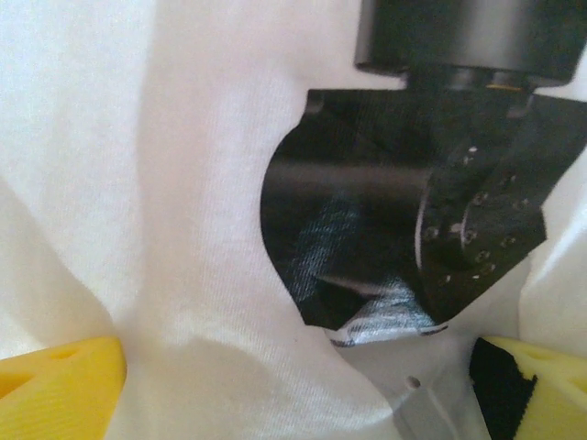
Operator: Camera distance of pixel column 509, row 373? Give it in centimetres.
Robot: 7.7 centimetres
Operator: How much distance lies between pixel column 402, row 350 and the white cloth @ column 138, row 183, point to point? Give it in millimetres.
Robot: 80 millimetres
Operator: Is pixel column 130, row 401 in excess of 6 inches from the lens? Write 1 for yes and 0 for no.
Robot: 0
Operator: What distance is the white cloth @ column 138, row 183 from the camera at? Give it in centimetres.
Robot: 8.8 centimetres
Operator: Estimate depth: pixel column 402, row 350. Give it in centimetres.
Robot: 9.4 centimetres
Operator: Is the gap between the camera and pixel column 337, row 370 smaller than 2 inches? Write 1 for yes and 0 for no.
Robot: 0
